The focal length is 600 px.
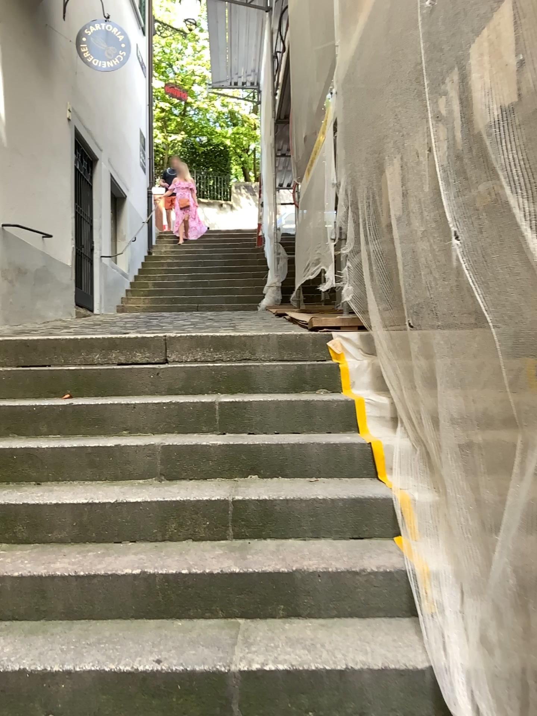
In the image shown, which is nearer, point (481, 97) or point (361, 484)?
point (481, 97)

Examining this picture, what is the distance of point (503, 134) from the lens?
1537mm

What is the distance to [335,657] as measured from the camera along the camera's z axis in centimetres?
170

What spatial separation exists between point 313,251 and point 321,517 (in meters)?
2.72

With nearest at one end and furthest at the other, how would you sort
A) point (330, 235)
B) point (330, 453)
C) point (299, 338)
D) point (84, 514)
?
point (84, 514)
point (330, 453)
point (299, 338)
point (330, 235)

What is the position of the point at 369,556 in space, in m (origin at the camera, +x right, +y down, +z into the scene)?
(0.34, 0.68, 2.02)

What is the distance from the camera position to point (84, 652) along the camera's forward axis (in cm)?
174

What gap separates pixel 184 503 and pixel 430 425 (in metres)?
0.97

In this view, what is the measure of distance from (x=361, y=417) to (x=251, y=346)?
2.87 ft

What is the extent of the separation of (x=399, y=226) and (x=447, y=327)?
65 cm

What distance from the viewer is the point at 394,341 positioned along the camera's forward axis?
271 centimetres

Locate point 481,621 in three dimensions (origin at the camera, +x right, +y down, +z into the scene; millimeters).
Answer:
(533, 668, 1507)

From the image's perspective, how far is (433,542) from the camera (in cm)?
204

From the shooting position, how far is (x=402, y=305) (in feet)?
8.19

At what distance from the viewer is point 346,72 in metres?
3.42

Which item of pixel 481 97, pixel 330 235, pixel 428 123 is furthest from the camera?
pixel 330 235

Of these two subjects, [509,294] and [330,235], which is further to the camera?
[330,235]

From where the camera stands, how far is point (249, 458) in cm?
259

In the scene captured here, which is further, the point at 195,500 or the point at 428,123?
the point at 195,500

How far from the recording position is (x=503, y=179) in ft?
5.03

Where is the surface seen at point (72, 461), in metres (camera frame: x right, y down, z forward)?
(-0.86, 0.46, 2.60)

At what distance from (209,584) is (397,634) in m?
0.61

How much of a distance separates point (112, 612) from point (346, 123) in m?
2.76
